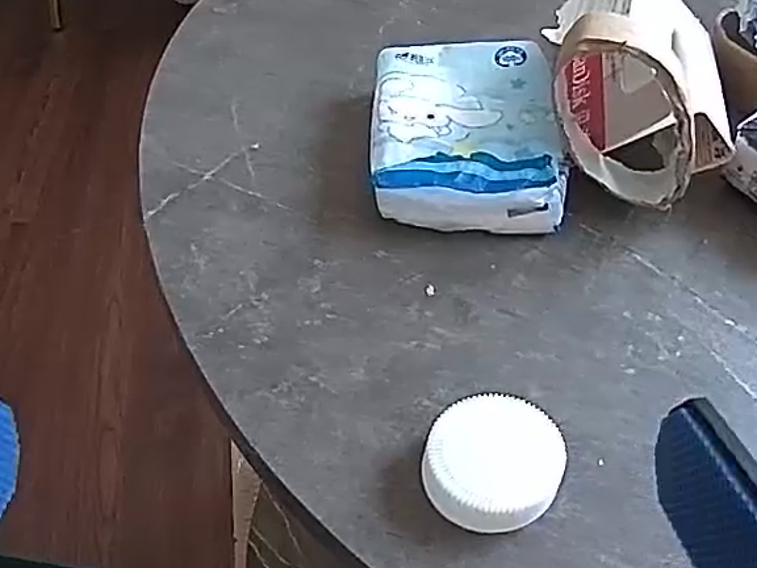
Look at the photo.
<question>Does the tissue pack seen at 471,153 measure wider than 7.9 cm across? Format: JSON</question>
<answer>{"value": false}</answer>
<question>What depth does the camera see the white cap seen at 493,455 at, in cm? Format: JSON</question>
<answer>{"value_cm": 16.4}</answer>
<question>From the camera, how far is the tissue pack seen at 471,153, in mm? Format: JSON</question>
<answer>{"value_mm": 226}</answer>
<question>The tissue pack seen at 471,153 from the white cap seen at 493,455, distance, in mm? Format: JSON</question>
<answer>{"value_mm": 91}</answer>
